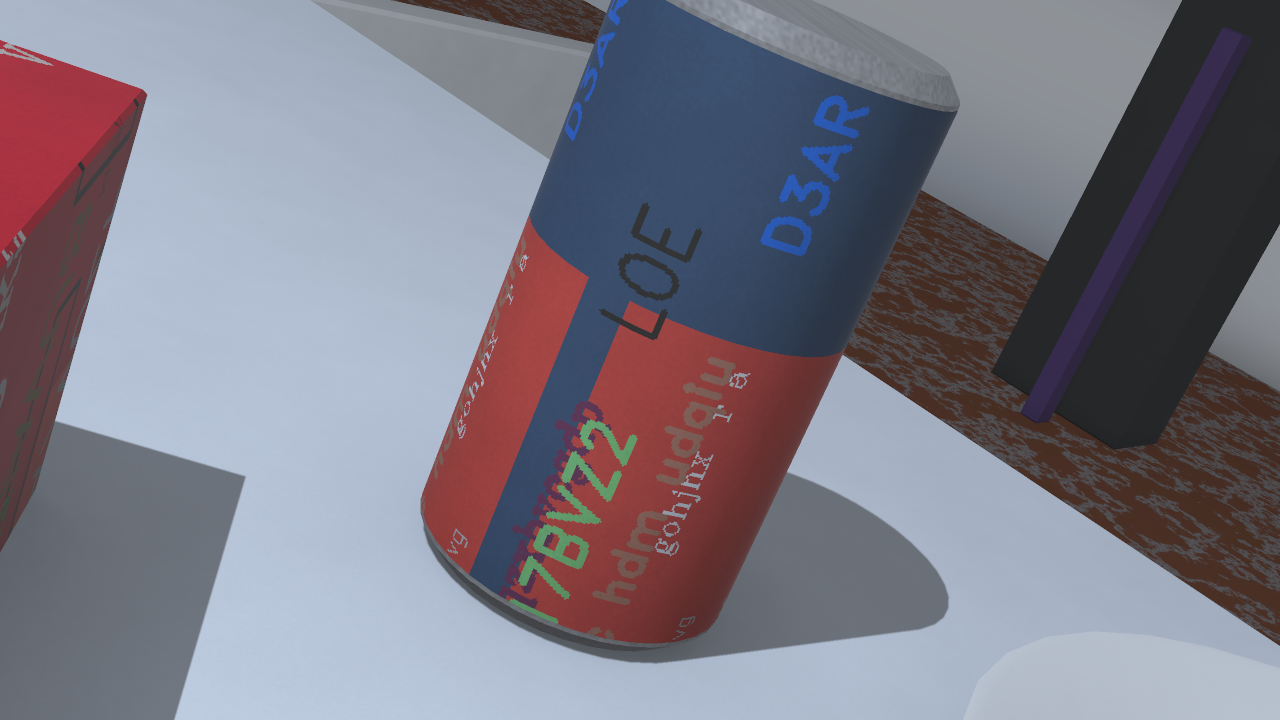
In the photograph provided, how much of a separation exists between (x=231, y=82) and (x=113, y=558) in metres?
0.322

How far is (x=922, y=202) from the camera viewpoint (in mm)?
5027

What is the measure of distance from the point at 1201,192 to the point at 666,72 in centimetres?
308.1

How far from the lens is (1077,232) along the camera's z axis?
327.7 centimetres

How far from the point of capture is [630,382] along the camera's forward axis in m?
0.268

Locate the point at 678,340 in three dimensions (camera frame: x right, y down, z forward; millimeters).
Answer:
(7, -3, 264)

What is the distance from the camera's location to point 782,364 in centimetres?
27.1

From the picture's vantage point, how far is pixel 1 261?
16.7cm

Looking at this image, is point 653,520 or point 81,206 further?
point 653,520

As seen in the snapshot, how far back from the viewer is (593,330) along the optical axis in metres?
0.268

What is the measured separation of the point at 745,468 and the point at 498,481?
1.80 inches

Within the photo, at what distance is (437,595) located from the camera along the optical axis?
0.941ft

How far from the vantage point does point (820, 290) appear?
267 millimetres

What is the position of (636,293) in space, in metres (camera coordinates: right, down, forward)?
(-0.001, -0.012, 0.263)

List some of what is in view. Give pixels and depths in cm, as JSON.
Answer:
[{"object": "can", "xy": [678, 310], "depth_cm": 26.2}]

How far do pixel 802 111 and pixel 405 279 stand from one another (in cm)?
20.6

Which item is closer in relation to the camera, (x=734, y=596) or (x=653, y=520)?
(x=653, y=520)

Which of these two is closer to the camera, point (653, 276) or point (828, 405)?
point (653, 276)
